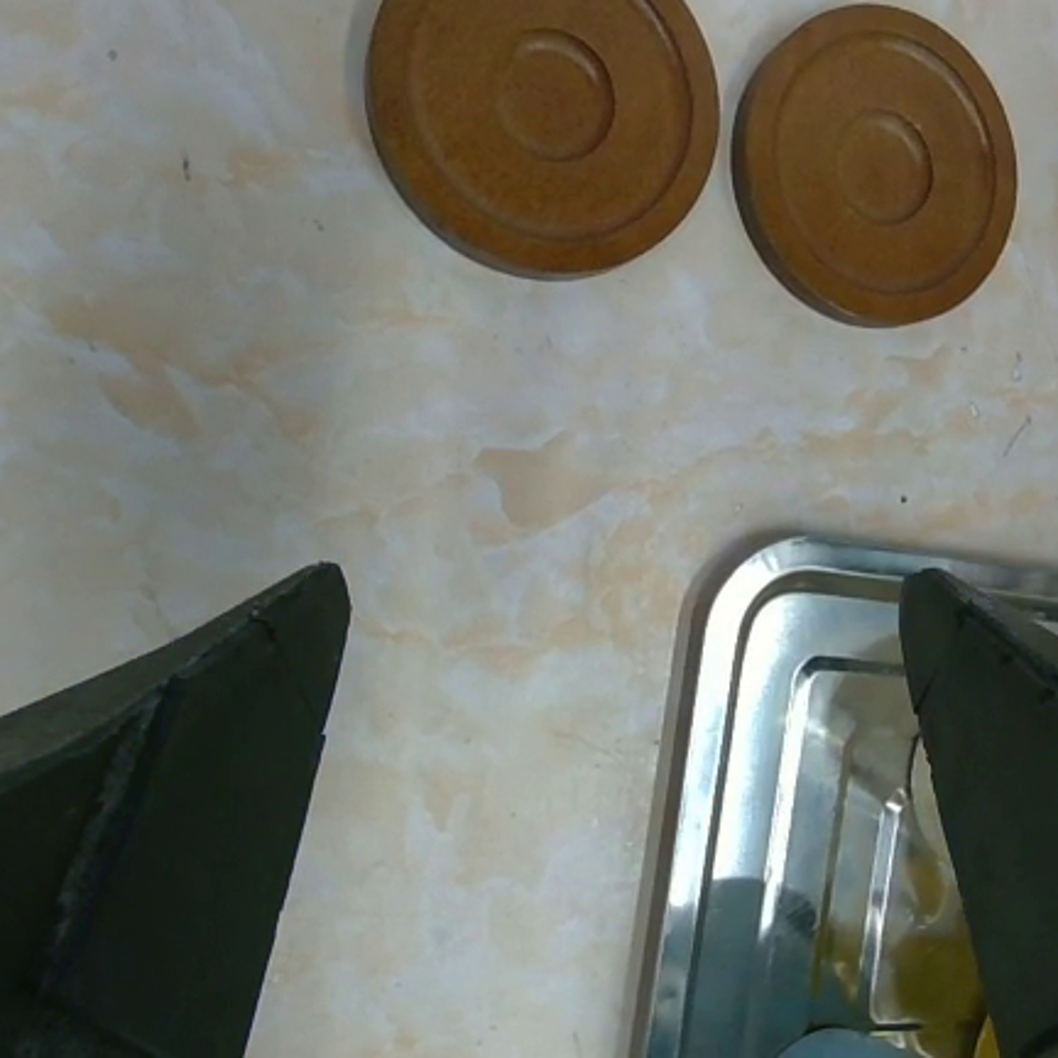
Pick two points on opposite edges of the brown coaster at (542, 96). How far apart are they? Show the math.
Real size ≈ 10.8 cm
Edge pixels: (368, 94), (716, 94)
Apparent size = 716 − 368 = 348 px
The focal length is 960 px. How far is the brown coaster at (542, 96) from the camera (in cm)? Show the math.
Distance from the camera = focal length × real size ÷ apparent size = 960 × 10.8 ÷ 348 = 29.8 cm
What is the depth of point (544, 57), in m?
0.290
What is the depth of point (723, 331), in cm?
31.9
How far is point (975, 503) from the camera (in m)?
0.353
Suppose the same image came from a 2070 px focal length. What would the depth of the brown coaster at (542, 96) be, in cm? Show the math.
Distance from the camera = focal length × real size ÷ apparent size = 2070 × 10.8 ÷ 348 = 64.2 cm
